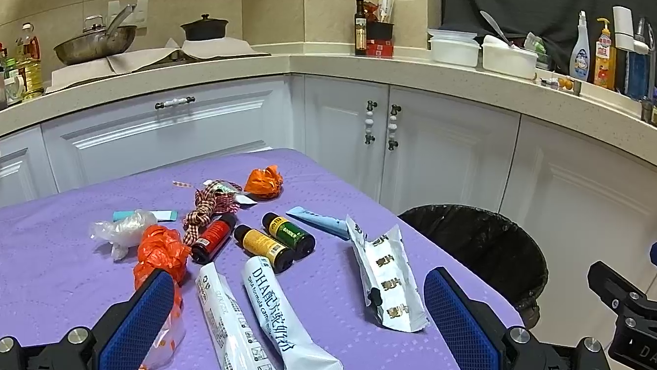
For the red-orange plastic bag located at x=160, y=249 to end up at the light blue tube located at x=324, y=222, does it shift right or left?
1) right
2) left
1
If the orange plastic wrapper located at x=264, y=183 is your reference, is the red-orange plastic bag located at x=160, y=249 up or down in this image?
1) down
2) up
1
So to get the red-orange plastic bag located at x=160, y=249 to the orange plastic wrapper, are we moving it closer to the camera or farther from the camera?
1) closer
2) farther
2
